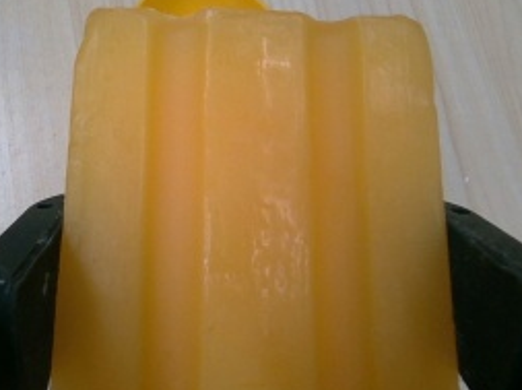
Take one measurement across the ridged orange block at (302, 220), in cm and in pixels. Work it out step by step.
Actual size ~ 6.6 cm
Endpoints: (67, 220), (442, 220)
Size in pixels = 442 - 67 = 375 px
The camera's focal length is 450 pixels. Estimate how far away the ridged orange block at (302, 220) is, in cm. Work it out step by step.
Distance = focal length * actual size / size in pixels = 450 * 6.6 / 375 = 7.9 cm
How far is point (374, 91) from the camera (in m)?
0.08
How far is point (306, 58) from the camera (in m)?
0.08
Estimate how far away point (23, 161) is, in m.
0.22
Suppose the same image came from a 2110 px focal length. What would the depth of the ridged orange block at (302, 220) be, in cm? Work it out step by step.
Distance = focal length * actual size / size in pixels = 2110 * 6.6 / 375 = 37.1 cm
